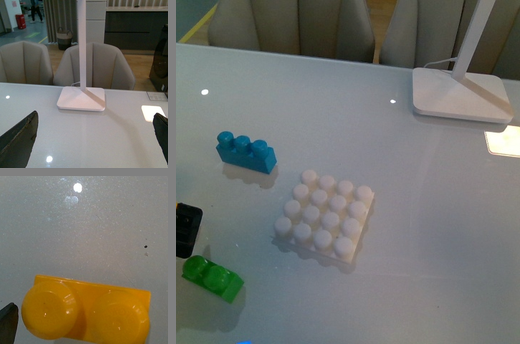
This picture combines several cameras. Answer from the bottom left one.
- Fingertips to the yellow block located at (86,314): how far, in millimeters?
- ~8 millimeters
